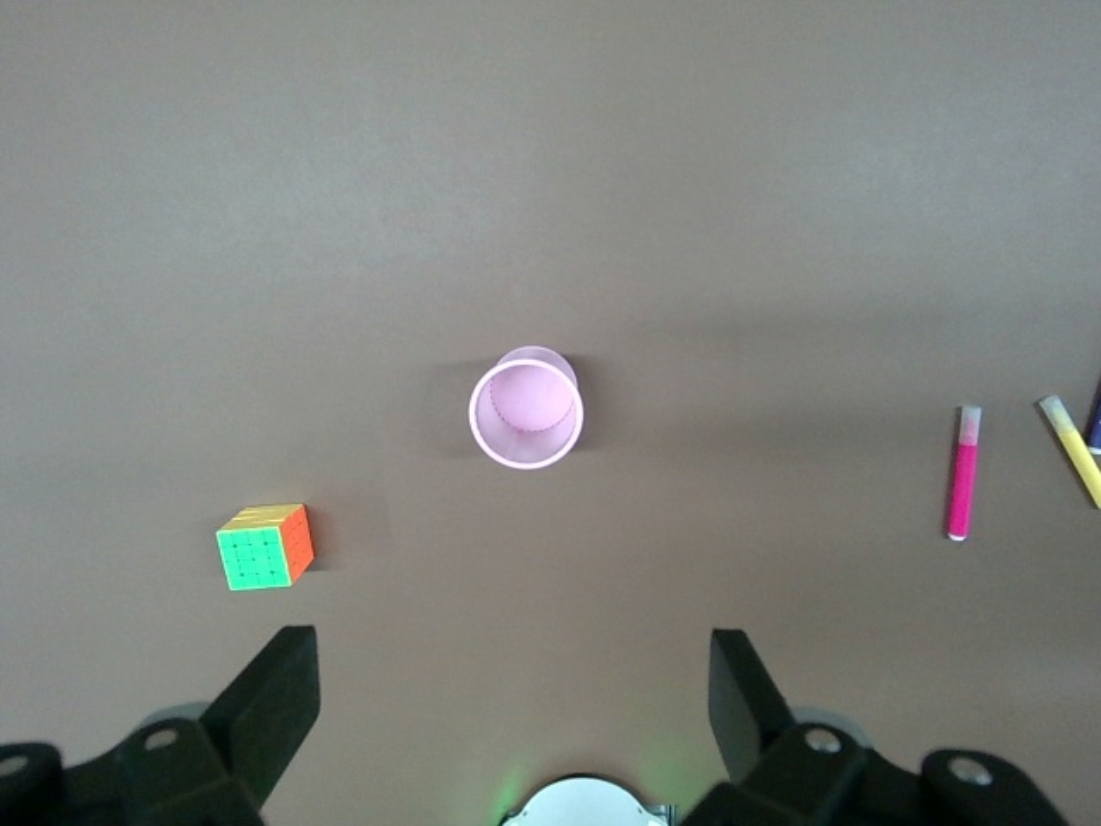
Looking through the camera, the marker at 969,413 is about 622 mm away.
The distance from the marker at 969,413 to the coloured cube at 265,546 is 664 mm.
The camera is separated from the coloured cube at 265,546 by 604 mm.
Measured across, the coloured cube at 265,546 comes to 78 mm.
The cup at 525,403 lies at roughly 623 mm from the camera.
